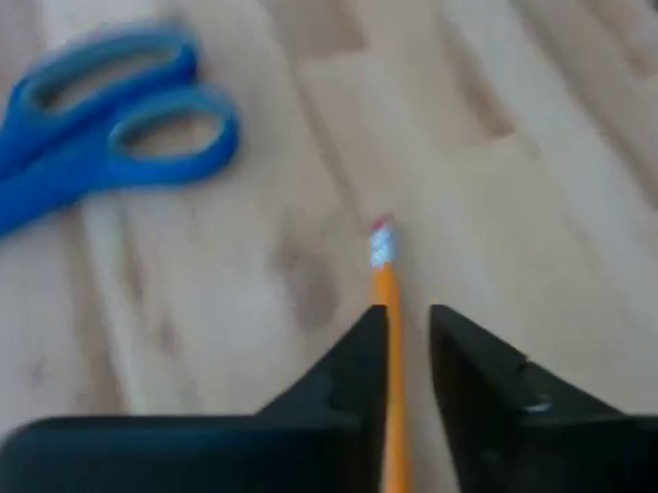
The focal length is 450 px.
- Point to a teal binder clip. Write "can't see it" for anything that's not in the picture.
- can't see it
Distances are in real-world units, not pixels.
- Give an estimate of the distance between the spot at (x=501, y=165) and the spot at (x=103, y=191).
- 0.16 meters
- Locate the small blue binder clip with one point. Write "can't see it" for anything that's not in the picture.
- can't see it
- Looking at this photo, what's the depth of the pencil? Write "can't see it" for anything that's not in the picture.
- 0.16 meters
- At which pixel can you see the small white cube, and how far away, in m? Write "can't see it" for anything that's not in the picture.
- can't see it
